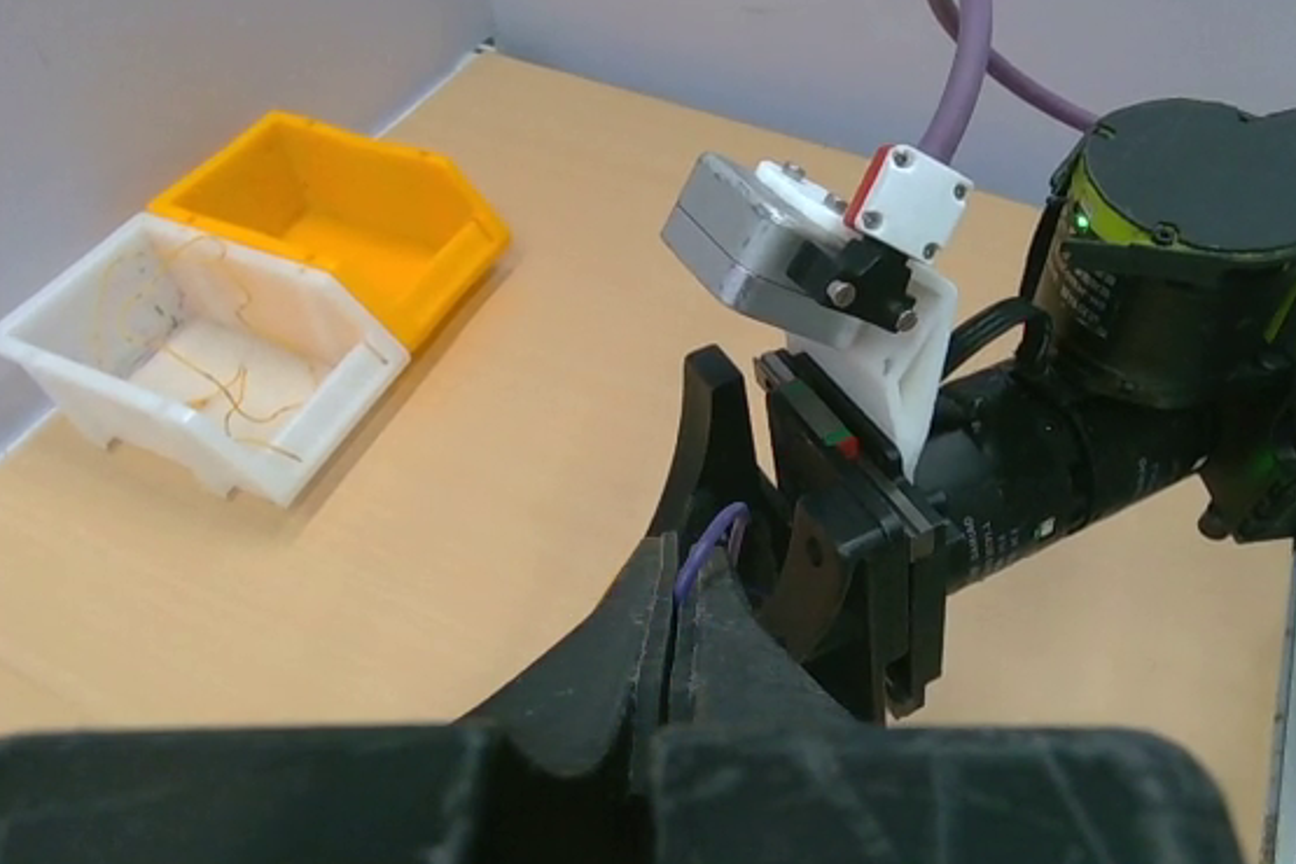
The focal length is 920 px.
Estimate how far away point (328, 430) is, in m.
0.507
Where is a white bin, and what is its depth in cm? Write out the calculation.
Position in the image: (192, 346)
Opposite edges: (120, 440), (273, 257)
Span in pixels = √((273 − 120)² + (440 − 257)²) = 239 px
Actual span ≈ 13.6 cm
Depth = focal length × actual span / span in pixels = 920 × 13.6 / 239 = 52.4 cm
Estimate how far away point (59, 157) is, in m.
0.510
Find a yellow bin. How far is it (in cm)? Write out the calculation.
Position in the image: (379, 213)
Opposite edges: (228, 147), (477, 280)
Span in pixels = √((477 − 228)² + (280 − 147)²) = 282 px
Actual span ≈ 18.6 cm
Depth = focal length × actual span / span in pixels = 920 × 18.6 / 282 = 60.7 cm
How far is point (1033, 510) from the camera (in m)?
0.248
